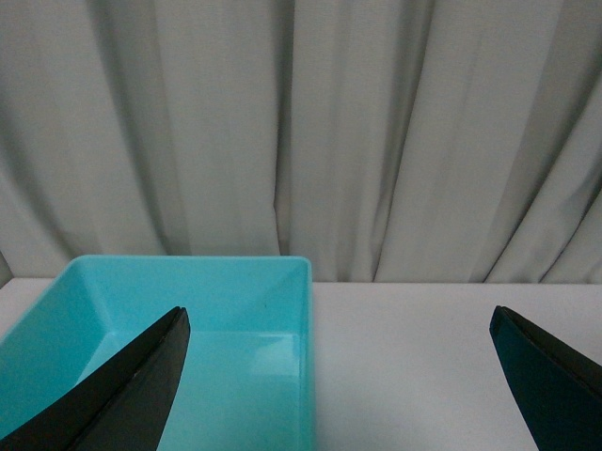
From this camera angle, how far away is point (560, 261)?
498 mm

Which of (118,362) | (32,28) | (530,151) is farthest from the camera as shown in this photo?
(530,151)

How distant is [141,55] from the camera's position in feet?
1.193

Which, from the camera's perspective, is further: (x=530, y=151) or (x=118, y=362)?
(x=530, y=151)

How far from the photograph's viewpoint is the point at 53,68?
0.350 metres

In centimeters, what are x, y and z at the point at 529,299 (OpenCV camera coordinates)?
(30.2, 9.0, 49.3)

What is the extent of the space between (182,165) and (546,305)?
1.590ft

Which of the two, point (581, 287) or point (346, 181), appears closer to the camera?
point (346, 181)

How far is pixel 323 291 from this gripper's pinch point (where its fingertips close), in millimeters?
405

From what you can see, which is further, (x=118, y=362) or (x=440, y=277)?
(x=440, y=277)

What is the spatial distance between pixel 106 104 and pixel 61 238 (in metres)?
0.211

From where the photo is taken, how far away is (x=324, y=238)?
0.468 meters

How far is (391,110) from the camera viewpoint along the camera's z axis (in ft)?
1.258

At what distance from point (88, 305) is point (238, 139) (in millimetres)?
238

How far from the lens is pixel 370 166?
0.408m

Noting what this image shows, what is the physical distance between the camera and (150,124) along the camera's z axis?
1.315 feet

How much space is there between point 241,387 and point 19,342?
0.196 metres

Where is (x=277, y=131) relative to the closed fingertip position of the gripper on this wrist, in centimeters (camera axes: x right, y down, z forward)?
(-3.3, -12.3, 28.0)

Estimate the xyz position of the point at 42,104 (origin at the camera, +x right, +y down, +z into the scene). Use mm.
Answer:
(-264, -129, 380)

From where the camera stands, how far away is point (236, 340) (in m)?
0.420

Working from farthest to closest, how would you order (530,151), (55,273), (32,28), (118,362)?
(55,273) → (530,151) → (32,28) → (118,362)

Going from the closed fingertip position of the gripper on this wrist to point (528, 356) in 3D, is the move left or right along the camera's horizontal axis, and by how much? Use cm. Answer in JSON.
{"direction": "right", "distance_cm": 4.4}

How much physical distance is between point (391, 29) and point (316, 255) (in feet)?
0.875

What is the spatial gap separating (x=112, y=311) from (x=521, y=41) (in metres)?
0.495

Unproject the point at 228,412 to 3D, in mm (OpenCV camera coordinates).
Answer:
(-68, 170, 349)

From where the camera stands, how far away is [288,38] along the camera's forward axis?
347 millimetres

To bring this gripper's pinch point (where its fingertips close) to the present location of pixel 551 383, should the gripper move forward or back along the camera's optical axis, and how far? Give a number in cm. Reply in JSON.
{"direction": "back", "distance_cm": 2.2}
